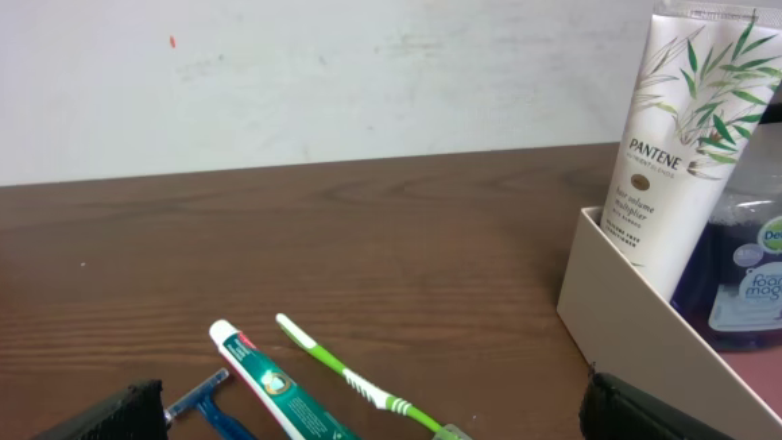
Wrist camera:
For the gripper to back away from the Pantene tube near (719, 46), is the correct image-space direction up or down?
down
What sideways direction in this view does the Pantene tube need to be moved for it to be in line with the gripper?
left
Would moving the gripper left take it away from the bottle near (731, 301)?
yes
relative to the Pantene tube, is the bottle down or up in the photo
down
